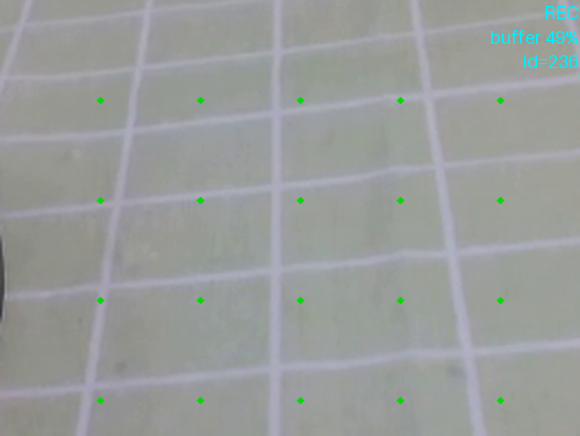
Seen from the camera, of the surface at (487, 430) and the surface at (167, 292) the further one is the surface at (167, 292).
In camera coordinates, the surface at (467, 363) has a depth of 337 millimeters.
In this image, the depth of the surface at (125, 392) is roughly 343 millimeters.
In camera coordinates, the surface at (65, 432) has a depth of 334 millimeters.
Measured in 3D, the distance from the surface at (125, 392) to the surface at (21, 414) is 27 millimeters.
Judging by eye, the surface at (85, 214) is 411 millimeters from the camera.
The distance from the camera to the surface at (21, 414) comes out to 341 millimeters.
